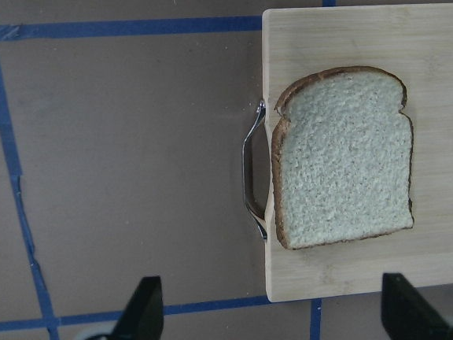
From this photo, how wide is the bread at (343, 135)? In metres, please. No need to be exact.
0.10 m
